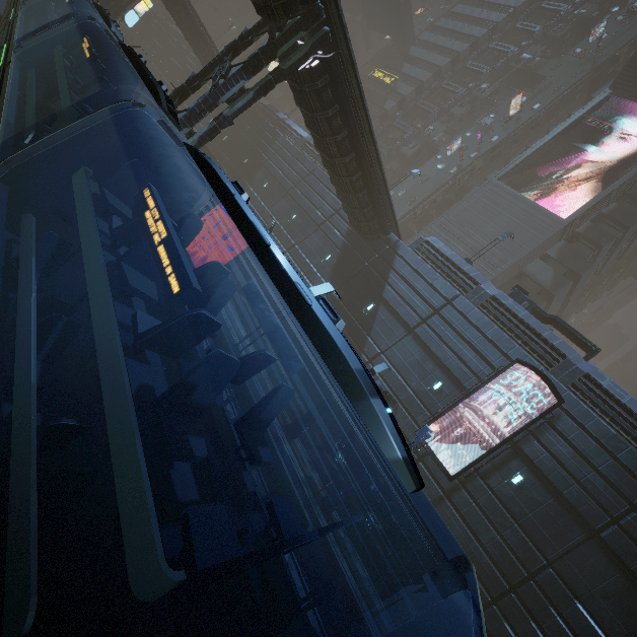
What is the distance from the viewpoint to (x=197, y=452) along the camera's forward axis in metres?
2.79

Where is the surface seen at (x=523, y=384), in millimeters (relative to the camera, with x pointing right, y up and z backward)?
(10685, -3450, -16861)

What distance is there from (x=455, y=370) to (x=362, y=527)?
9365 mm

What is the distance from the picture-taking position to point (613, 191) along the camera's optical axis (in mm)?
30133

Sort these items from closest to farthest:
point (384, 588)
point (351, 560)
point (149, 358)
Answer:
1. point (149, 358)
2. point (351, 560)
3. point (384, 588)

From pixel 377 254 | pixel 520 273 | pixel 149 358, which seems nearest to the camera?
pixel 149 358

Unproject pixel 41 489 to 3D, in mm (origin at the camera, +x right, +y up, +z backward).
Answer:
(-2473, -1523, -2891)

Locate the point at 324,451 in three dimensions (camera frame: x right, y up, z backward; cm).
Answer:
(32, -744, -1810)

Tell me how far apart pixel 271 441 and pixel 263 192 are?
101ft

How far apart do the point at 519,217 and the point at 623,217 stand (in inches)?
376

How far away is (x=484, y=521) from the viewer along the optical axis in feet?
48.8

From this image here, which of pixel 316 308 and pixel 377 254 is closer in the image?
pixel 316 308

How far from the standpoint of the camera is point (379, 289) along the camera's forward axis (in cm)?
2194

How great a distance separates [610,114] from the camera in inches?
1520

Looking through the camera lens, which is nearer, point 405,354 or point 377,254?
point 405,354

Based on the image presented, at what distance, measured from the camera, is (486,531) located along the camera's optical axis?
48.2ft

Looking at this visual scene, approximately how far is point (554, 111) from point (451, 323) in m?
38.3

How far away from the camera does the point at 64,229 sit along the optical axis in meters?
6.45

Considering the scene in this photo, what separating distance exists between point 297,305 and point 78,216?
327 centimetres

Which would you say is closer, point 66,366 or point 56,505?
point 56,505

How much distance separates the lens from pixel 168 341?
3.31m

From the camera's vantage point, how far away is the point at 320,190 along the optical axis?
2824 centimetres

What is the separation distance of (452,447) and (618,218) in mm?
31334
